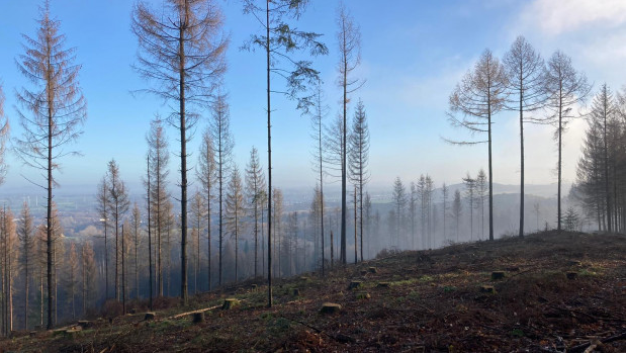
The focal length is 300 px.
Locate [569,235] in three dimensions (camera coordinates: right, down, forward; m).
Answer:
(15.85, 3.63, 18.69)

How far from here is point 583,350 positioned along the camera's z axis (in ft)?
12.9

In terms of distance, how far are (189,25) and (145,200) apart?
56.5 ft

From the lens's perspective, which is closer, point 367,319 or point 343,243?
point 367,319

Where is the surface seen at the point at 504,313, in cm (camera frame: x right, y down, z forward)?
(362, 259, 573)

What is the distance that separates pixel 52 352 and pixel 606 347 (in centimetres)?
971

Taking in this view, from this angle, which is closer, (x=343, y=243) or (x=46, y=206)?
(x=46, y=206)

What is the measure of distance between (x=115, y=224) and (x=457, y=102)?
87.5 ft

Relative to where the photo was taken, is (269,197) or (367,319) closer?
(367,319)

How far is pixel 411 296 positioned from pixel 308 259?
64.2 m

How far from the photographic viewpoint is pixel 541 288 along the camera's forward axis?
6.68 metres

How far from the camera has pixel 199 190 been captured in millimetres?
26529

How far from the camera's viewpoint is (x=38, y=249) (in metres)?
30.6

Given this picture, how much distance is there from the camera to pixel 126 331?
7527 mm

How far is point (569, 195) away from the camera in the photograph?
4802 centimetres

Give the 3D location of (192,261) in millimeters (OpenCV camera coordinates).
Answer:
(-17882, 12640, 44855)

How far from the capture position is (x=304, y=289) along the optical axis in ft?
38.9

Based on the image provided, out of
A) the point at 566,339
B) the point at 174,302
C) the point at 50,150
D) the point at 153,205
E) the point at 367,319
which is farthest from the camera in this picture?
the point at 153,205

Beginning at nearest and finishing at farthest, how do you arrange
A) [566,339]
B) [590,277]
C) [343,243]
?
[566,339], [590,277], [343,243]

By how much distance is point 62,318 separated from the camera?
140 ft

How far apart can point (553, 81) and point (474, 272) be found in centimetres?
1616

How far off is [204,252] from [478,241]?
5402 cm

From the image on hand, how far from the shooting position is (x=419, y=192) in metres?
56.9
